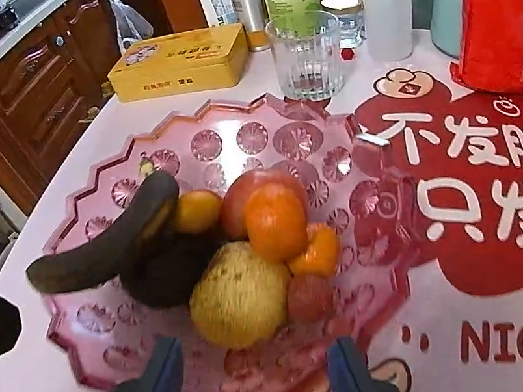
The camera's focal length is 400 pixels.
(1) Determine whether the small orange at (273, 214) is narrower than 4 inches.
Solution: yep
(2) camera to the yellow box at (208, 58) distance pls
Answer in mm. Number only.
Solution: 456
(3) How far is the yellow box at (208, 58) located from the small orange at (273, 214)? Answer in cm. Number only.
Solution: 31.4
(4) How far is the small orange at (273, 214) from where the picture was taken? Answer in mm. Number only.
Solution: 237
